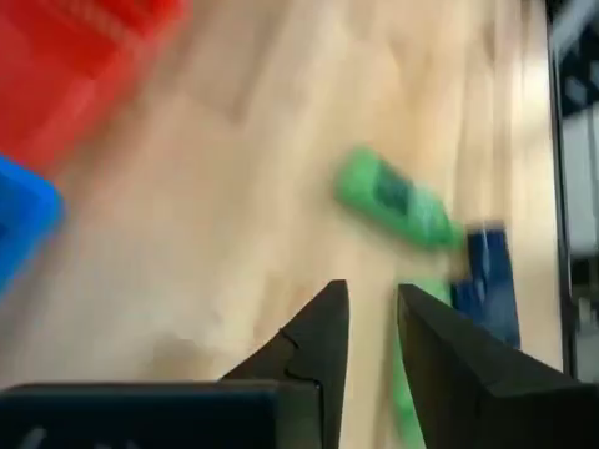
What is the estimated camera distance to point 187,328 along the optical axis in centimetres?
23.4

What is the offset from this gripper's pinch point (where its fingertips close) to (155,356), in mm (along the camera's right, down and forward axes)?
(-97, 50, 115)

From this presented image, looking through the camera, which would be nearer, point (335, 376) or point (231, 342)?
point (335, 376)

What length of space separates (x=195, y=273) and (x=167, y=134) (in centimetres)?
9.0

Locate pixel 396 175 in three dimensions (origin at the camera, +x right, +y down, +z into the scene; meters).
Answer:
(0.066, -0.034, 0.272)

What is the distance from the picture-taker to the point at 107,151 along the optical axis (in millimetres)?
242

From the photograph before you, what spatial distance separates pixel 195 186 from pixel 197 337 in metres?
0.09

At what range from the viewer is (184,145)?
0.27 meters

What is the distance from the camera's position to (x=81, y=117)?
9.10 inches

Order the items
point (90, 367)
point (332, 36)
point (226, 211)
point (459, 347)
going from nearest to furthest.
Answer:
point (459, 347) → point (90, 367) → point (226, 211) → point (332, 36)

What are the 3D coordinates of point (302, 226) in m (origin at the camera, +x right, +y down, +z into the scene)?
(0.003, 0.001, 0.289)

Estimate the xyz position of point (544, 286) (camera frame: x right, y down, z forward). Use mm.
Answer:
(226, 57, 352)

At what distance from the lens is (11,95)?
0.22 metres

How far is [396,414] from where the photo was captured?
26.6 centimetres

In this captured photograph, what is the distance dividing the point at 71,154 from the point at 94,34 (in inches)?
2.95

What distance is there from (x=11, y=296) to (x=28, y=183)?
0.214 feet

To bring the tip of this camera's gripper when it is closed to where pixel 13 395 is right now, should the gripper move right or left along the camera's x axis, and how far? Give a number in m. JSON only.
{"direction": "left", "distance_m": 0.045}

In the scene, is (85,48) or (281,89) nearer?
(85,48)

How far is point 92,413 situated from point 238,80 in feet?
0.95

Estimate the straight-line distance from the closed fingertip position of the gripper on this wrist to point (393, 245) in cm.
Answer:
20.0

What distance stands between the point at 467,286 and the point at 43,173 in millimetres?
270

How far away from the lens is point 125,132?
0.820ft

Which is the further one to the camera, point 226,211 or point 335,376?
point 226,211

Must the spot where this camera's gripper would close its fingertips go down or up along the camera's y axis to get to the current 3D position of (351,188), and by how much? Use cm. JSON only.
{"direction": "up", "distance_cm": 4.3}

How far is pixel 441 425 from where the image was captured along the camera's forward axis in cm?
7.2

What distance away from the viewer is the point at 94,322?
21.4cm

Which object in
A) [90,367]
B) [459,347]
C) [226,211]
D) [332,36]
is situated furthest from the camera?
[332,36]
